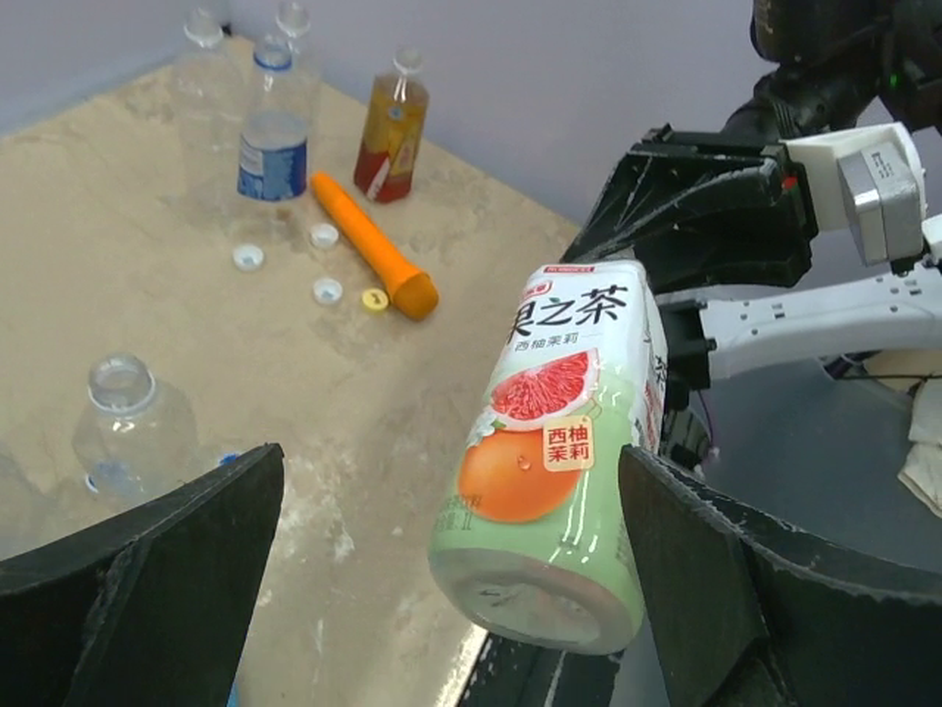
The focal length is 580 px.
need width of the labelled bottle @ (398, 109)
(in cm) Reply in plain English.
Around 6.4 centimetres, I'd say.

Estimate how far from the lens the cap @ (326, 234) is. (in cm) Reply in plain English.
Roughly 66.4 centimetres from the viewpoint.

Before I go further, how long is the labelled bottle @ (398, 109)? (in cm) Reply in plain English.
It measures roughly 18.2 centimetres.

